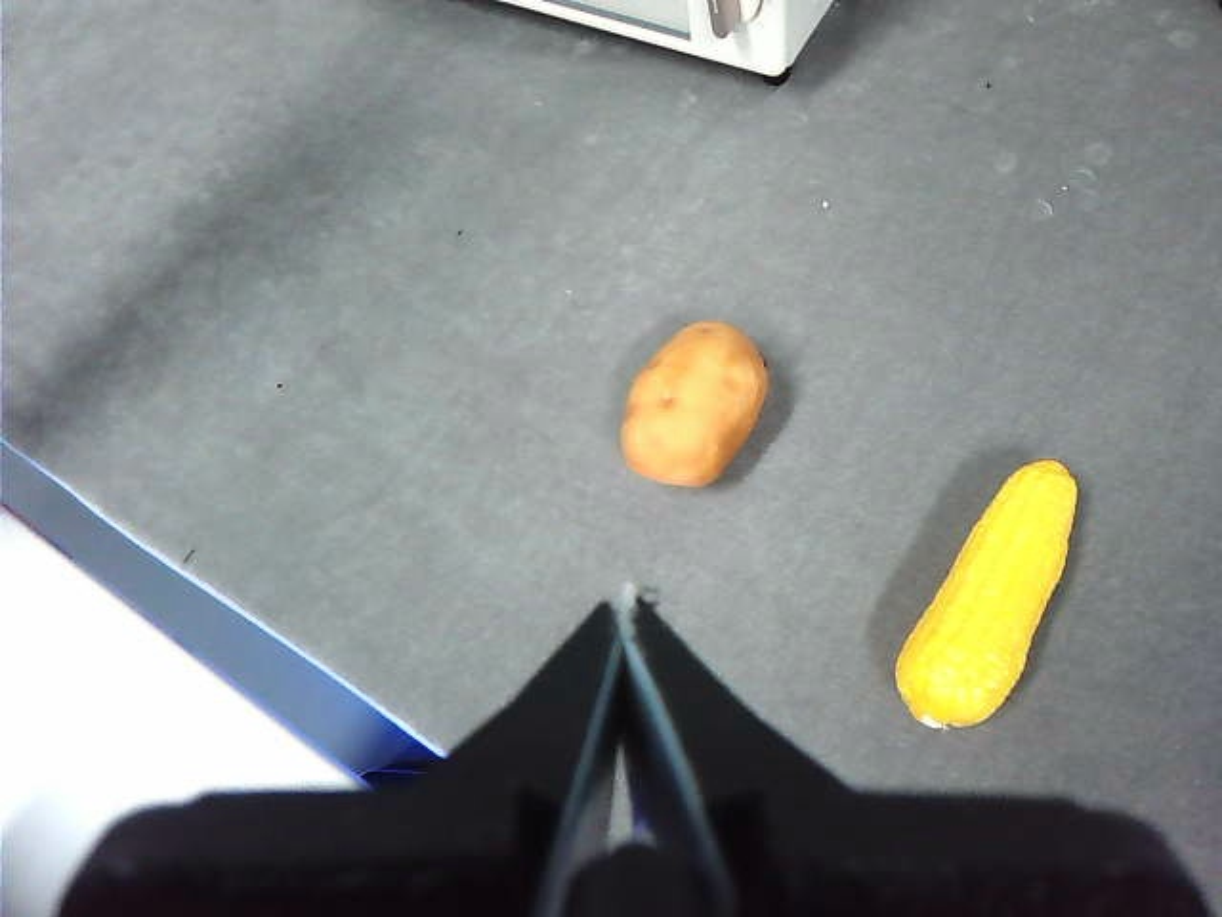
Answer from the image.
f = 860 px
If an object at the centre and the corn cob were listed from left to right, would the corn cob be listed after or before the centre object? After
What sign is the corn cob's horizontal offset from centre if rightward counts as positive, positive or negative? Positive
